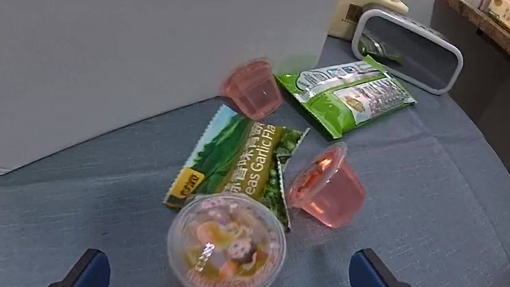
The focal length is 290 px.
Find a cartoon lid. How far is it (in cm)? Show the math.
Location: (226, 255)
Endpoints: (166, 247), (286, 247)
Apparent size = 286 - 166 = 120 px
Actual size ~ 4.7 cm
Depth = focal length * actual size / apparent size = 290 * 4.7 / 120 = 11.4 cm
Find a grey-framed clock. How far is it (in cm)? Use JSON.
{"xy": [410, 55], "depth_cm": 27.3}
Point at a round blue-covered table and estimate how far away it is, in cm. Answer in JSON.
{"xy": [47, 218], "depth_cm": 13.6}
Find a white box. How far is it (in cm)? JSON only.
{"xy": [142, 38], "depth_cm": 14.7}
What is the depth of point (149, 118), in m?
0.194
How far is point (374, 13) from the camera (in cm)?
25.8
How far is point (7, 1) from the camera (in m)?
0.086
